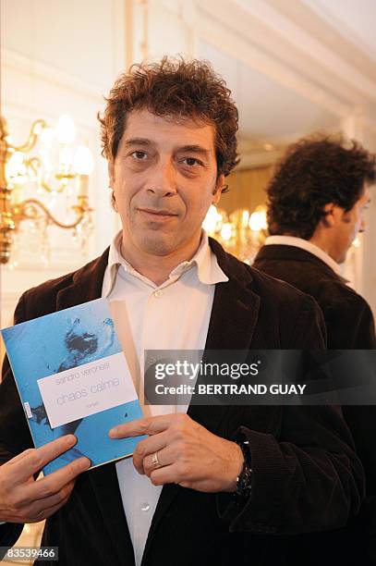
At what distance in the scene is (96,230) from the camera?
2494 millimetres

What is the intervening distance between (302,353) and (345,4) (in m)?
2.59

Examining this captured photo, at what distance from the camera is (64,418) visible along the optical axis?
861mm

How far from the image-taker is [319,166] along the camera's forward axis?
1544 mm

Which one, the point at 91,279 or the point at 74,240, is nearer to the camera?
the point at 91,279

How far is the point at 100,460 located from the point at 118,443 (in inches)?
1.5

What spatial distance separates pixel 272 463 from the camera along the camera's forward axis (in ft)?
2.80

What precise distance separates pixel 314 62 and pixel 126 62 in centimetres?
163

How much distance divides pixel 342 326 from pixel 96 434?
0.61 m

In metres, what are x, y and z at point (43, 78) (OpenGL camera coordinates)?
(-0.56, 0.79, -2.24)

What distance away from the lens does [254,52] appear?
11.1 ft

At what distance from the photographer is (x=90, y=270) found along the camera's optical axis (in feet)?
3.51

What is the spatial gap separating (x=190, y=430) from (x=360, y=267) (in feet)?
9.93

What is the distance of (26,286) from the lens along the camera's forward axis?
86.0 inches

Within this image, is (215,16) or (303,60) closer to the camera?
(215,16)

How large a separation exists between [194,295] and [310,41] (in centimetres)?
302

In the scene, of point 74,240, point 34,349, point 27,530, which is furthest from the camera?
point 74,240

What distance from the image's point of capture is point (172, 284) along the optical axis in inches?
40.9

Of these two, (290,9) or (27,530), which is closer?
(27,530)

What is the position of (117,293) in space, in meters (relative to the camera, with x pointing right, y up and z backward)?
(-0.13, -0.02, -1.05)

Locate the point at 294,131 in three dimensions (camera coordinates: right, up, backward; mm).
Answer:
(737, 1048, -4016)

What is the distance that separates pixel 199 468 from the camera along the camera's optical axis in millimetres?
812

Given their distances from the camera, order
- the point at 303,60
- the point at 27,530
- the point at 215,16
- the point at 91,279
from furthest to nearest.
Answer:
the point at 303,60 → the point at 215,16 → the point at 27,530 → the point at 91,279
